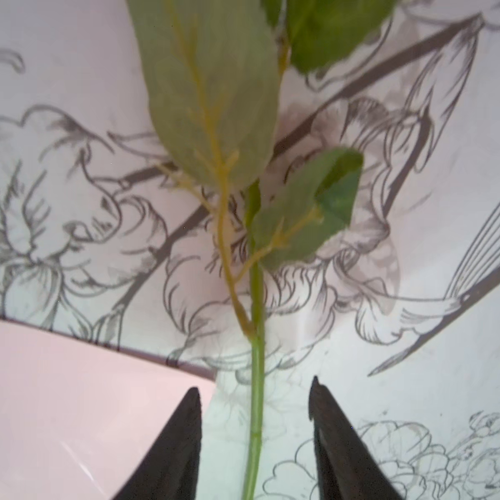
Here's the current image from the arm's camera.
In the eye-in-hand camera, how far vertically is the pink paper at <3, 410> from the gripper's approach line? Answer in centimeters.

1.1 centimetres down.

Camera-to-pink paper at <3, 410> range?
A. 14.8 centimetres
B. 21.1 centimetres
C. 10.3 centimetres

C.

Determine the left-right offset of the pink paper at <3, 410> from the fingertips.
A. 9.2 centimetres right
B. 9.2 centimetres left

B.

